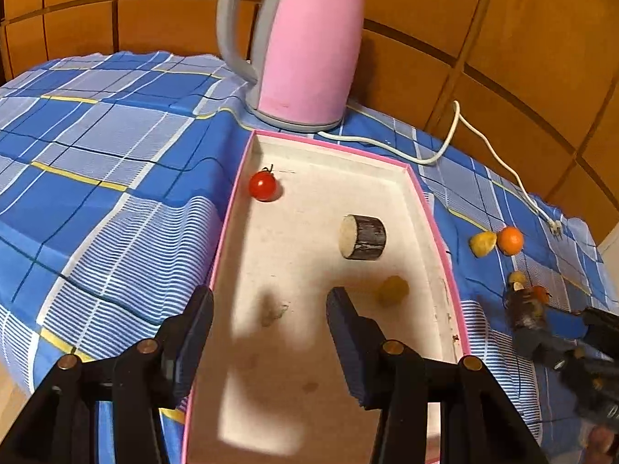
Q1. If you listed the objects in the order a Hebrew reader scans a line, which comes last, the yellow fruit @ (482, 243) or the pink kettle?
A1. The pink kettle

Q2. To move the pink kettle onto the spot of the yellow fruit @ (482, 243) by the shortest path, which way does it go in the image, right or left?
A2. Right

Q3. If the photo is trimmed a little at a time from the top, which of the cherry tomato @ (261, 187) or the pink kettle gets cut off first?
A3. The pink kettle

